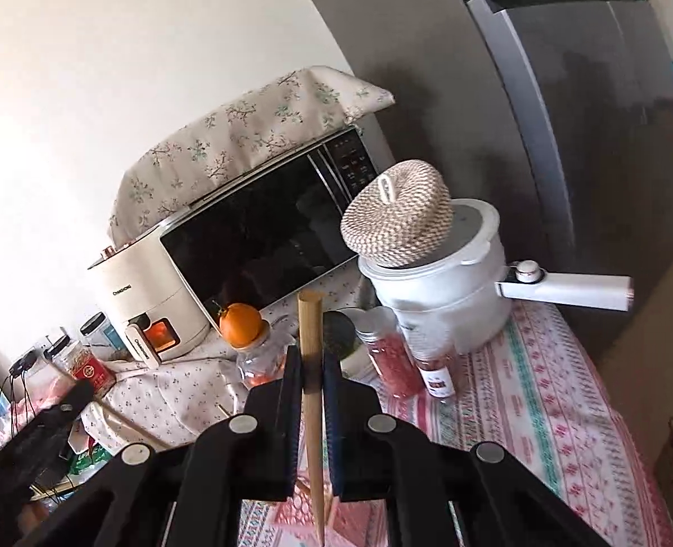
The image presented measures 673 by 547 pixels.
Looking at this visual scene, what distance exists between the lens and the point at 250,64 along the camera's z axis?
0.84 meters

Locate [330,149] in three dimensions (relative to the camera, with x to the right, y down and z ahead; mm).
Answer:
(-10, -243, 652)

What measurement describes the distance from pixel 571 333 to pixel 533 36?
455mm

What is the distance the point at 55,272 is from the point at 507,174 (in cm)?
127.4

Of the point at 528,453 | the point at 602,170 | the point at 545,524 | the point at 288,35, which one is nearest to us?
the point at 545,524

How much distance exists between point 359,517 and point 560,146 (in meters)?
0.58

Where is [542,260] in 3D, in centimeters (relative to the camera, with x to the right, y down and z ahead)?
(40.6, -2.4, 59.8)

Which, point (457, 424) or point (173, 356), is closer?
point (457, 424)

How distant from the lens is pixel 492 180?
0.63 m

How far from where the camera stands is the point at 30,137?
704 millimetres

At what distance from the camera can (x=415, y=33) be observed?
0.55 meters

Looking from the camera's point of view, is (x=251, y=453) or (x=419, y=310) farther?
(x=419, y=310)

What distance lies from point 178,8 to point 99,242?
0.76 meters

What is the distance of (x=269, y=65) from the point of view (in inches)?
33.40

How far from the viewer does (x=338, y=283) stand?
77.6 centimetres

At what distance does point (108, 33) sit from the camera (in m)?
0.68

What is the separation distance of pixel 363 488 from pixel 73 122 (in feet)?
3.79

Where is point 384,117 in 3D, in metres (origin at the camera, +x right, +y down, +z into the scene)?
(0.138, -0.431, 0.888)

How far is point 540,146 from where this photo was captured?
18.01 inches

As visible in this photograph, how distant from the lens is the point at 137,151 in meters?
0.83

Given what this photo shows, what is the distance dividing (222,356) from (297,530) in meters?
0.51

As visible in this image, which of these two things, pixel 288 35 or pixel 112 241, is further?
pixel 288 35

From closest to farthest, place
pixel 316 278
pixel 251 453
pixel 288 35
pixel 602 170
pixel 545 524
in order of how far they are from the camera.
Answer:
pixel 545 524 < pixel 251 453 < pixel 602 170 < pixel 316 278 < pixel 288 35
